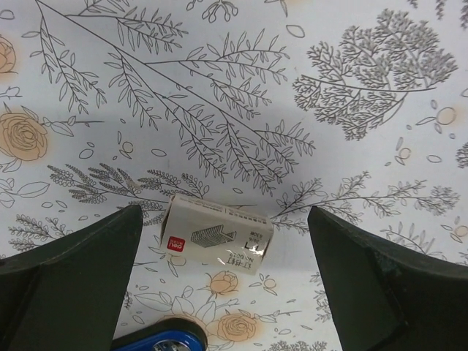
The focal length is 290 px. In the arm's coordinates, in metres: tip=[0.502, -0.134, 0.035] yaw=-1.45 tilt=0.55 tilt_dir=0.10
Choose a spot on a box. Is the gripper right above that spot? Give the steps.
Box: pixel (205, 232)
Spot straight below the gripper: (225, 212)
Gap right in the image ~ -0.010 m
Gap up in the image ~ -0.010 m
Image right, in the arm's axes = (cos(yaw), sin(yaw)) = (cos(-1.45), sin(-1.45)) = (0.121, -0.993)
Image up, in the arm's axes = (-sin(yaw), cos(yaw)) = (0.993, 0.121)
Move = gap right * image right + gap up * image up = -0.010 * (0.121, -0.993) + (-0.010) * (0.993, 0.121) = (-0.011, 0.009) m
Target = tip + move = (0.502, -0.134) + (-0.011, 0.009) = (0.491, -0.125) m
Distance to move = sqrt((-0.011)**2 + 0.009**2) = 0.014 m
Lined up (within 0.02 m)? 0.014 < 0.02, so yes
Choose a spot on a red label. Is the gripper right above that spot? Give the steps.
Red label: pixel (176, 244)
Spot straight below the gripper: (225, 212)
Gap right in the image ~ -0.025 m
Gap up in the image ~ -0.017 m
Image right, in the arm's axes = (cos(yaw), sin(yaw)) = (cos(-1.45), sin(-1.45)) = (0.121, -0.993)
Image up, in the arm's axes = (-sin(yaw), cos(yaw)) = (0.993, 0.121)
Move = gap right * image right + gap up * image up = -0.025 * (0.121, -0.993) + (-0.017) * (0.993, 0.121) = (-0.020, 0.023) m
Target = tip + move = (0.502, -0.134) + (-0.020, 0.023) = (0.482, -0.111) m
Distance to move = sqrt((-0.020)**2 + 0.023**2) = 0.030 m
Lined up (within 0.02 m)? 0.030 >= 0.02, so no
